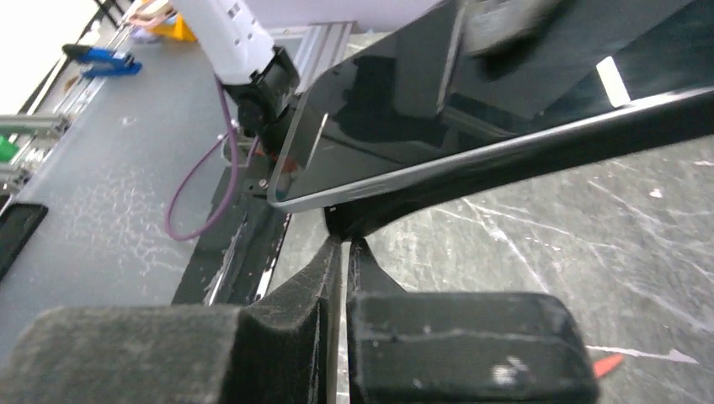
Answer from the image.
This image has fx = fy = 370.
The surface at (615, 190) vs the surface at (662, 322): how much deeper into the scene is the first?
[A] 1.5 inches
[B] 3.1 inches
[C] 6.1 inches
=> B
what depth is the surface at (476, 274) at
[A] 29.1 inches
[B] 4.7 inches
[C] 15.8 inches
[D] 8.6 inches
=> C
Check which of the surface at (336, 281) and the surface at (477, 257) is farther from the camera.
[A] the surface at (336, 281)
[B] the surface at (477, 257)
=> B
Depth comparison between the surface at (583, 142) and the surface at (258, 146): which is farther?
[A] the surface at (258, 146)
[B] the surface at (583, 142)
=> A
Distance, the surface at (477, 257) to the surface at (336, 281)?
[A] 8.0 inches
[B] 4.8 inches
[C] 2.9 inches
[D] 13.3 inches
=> D
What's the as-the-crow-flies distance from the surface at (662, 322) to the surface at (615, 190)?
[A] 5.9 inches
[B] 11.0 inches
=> A
